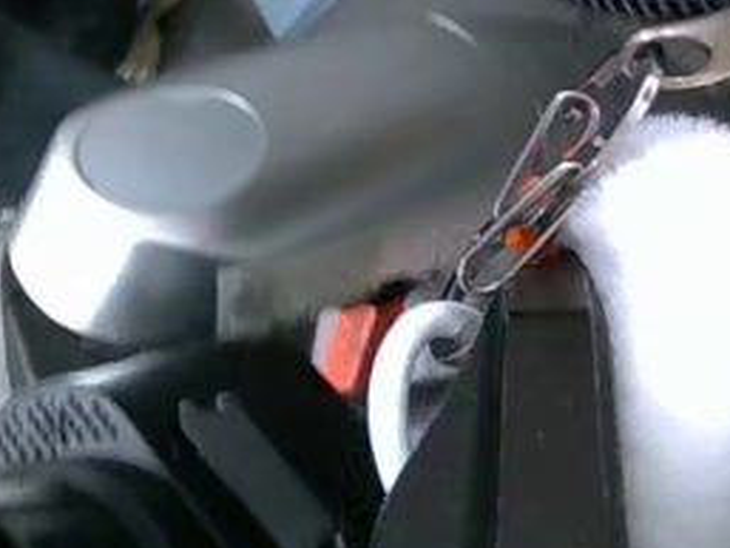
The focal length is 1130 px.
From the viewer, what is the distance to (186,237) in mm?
318

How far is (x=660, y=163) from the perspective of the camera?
0.083 metres

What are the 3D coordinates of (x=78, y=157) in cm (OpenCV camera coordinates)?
(-7.8, -3.3, 32.6)

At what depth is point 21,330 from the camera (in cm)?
33.2

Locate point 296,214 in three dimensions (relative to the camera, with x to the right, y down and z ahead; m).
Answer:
(-0.019, -0.018, 0.336)

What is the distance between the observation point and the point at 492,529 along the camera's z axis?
0.208ft

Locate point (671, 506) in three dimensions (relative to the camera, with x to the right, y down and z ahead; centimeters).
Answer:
(1.9, 1.5, 7.0)

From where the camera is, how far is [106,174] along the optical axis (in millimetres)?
320

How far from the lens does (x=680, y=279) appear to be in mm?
76

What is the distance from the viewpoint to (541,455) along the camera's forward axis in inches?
2.57

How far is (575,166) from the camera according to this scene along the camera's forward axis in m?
0.086

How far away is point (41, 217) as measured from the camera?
329 millimetres

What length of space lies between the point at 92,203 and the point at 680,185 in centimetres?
25.3

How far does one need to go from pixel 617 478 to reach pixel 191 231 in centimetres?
26.2
